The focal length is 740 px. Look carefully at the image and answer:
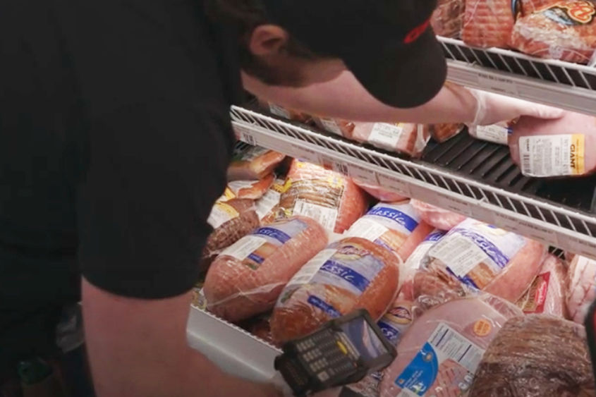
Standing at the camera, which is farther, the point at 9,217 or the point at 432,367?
the point at 432,367

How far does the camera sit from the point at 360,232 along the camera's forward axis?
6.08ft

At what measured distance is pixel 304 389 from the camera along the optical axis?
120 cm

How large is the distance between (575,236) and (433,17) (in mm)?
469

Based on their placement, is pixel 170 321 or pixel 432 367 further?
pixel 432 367

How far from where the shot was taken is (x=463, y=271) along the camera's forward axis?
5.18ft

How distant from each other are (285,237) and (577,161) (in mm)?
685

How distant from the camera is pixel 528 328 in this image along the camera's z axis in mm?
1349

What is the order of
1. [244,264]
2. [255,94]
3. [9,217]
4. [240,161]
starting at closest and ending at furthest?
1. [9,217]
2. [255,94]
3. [244,264]
4. [240,161]

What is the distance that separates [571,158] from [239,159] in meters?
1.09

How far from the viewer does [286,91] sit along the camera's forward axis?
1.35 metres

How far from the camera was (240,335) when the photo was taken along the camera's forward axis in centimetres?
170

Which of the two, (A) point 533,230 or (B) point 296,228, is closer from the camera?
(A) point 533,230

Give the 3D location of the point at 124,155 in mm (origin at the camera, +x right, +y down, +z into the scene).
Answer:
(-194, -48, 827)

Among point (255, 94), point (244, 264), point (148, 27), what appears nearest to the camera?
point (148, 27)

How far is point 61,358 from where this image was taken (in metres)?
1.51

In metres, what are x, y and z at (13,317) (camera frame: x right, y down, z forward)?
(-0.49, 0.20, 1.26)

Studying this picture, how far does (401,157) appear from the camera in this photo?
1536mm

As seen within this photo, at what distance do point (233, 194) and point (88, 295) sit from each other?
121 centimetres

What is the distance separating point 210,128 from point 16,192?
0.28 m

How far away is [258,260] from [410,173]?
0.43 m

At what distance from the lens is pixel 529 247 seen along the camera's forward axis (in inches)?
63.7

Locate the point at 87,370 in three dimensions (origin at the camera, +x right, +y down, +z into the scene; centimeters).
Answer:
(-45, 37, 159)
